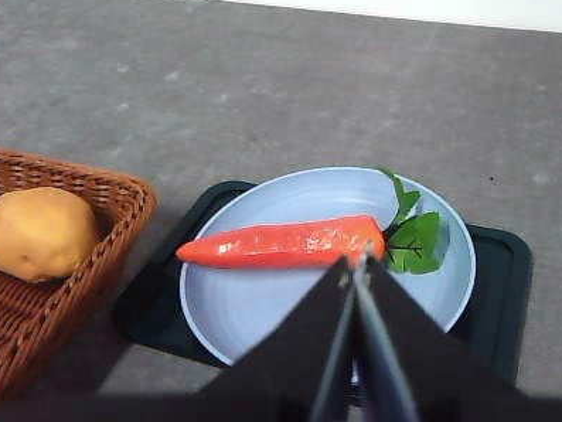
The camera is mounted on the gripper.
Q1. To pick up the carrot, how wide is it across (cm)? Reply in plain English.
A1. About 2.9 centimetres.

Q2. How far is the carrot from me, looking through this camera (cm)? Reply in plain English.
A2. The carrot sits about 42.9 centimetres away.

Q3. What size is the carrot along its longest edge (cm)? Reply in plain English.
A3. I'd guess 13.8 centimetres.

Q4. What's the spatial distance between the carrot located at [297, 244] and the plate located at [232, 306] (cm)? Reply in plain English.
A4. 6.1 centimetres

